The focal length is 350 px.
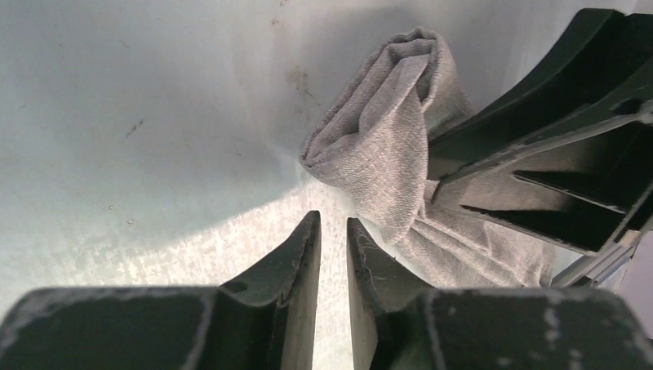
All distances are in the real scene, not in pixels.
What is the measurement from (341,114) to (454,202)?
62 mm

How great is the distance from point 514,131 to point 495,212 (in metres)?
0.045

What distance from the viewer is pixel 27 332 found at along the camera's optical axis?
3.3 centimetres

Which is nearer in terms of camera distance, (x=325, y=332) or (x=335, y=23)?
(x=335, y=23)

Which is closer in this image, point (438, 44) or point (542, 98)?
point (438, 44)

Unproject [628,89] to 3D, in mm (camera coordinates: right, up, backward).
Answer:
(119, 38, -134)

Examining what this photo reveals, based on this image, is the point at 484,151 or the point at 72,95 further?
the point at 484,151

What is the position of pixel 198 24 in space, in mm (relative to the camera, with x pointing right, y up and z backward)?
(-42, 53, -117)

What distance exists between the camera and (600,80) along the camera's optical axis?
0.165 m

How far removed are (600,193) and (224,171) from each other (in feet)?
0.530

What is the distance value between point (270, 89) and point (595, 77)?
158 mm

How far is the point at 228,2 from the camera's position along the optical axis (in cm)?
11.9

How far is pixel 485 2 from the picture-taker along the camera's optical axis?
18.7 centimetres

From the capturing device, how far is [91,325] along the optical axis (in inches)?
1.29

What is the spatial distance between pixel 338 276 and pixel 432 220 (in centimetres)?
6.1

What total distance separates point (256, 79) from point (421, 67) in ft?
0.210

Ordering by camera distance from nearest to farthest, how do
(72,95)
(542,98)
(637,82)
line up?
(72,95), (637,82), (542,98)

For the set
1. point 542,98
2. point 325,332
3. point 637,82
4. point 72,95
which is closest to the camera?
point 72,95

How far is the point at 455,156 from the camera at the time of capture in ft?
0.568

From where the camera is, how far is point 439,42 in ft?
0.464

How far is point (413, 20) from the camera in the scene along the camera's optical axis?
0.540 ft

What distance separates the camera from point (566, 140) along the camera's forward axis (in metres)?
0.137

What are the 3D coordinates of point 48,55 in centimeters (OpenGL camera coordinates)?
(-7.8, 3.6, -9.9)
